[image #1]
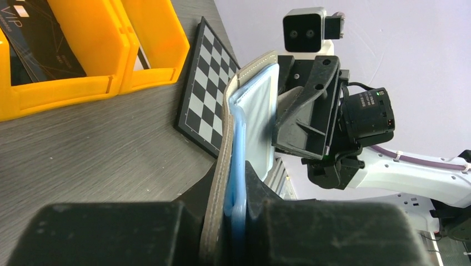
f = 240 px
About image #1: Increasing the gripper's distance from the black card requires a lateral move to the right.
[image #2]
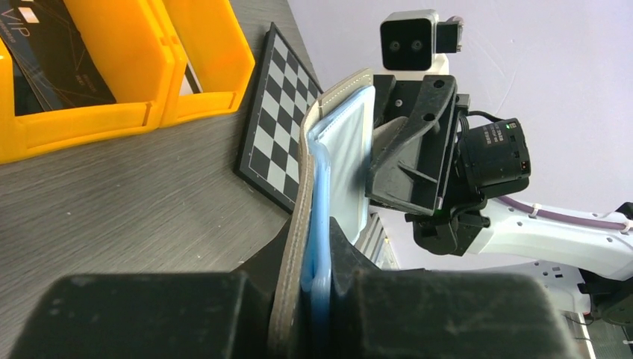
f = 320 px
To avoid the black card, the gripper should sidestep right.
